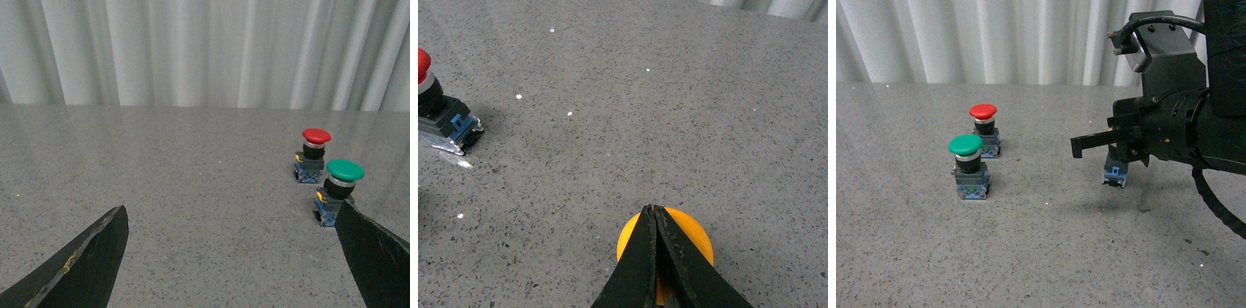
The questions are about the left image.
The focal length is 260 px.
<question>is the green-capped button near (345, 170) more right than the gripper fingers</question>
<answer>yes</answer>
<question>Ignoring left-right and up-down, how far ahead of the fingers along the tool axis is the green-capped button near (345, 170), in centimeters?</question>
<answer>approximately 15.2 centimeters</answer>
